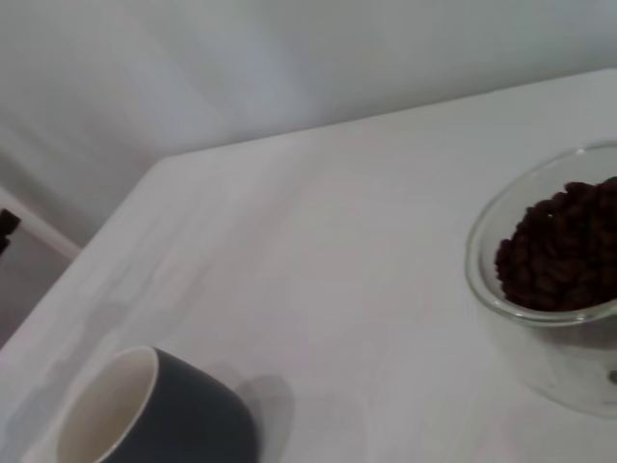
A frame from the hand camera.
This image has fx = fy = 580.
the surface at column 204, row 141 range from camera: 798mm
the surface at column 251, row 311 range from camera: 491mm
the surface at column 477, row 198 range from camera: 412mm
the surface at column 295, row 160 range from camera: 623mm
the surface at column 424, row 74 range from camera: 512mm
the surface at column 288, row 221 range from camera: 548mm
